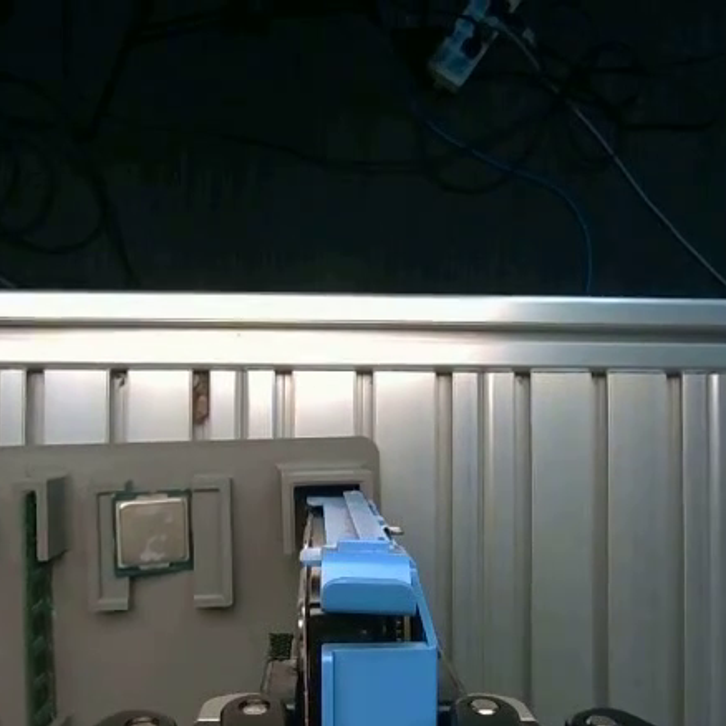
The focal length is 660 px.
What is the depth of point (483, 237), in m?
1.193
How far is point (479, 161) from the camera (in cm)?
119.4
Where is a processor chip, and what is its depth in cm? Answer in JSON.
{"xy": [151, 522], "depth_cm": 29.9}
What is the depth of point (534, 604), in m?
0.327
